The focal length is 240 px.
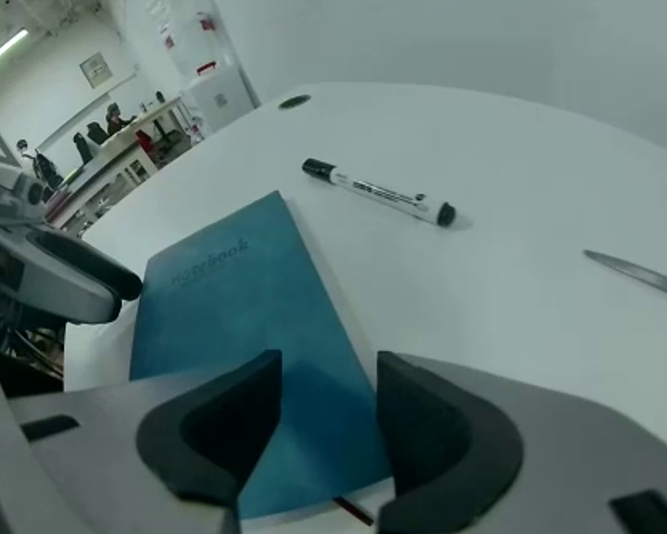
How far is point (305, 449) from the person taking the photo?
4.31 inches

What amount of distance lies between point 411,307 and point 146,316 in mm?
186

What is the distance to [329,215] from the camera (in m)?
0.194

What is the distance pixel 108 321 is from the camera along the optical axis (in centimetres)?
12.0

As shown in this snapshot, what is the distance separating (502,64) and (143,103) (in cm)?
538.6

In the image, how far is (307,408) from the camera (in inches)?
4.62

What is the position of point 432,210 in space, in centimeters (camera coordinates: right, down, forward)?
(6.4, -3.5, 14.8)

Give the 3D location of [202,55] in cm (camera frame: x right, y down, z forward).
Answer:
(-65.7, -104.0, 84.0)

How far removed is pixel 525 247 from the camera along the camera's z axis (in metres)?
0.133

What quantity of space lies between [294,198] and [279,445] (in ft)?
0.625

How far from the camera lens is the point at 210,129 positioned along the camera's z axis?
104.9cm

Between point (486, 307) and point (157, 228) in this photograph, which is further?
point (157, 228)

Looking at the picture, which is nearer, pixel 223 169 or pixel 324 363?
pixel 324 363

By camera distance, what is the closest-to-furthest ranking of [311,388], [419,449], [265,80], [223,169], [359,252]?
[419,449] → [311,388] → [359,252] → [223,169] → [265,80]

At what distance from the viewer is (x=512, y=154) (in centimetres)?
17.9

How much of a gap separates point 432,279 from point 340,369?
0.239 ft

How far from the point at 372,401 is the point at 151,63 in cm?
389.5

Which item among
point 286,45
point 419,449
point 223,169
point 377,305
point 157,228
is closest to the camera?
point 419,449

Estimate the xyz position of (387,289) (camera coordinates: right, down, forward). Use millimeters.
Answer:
(32, 14, 145)

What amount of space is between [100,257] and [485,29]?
683 mm

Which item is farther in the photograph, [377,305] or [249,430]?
[377,305]

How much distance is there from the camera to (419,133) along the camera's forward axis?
0.762ft

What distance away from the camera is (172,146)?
3221 millimetres
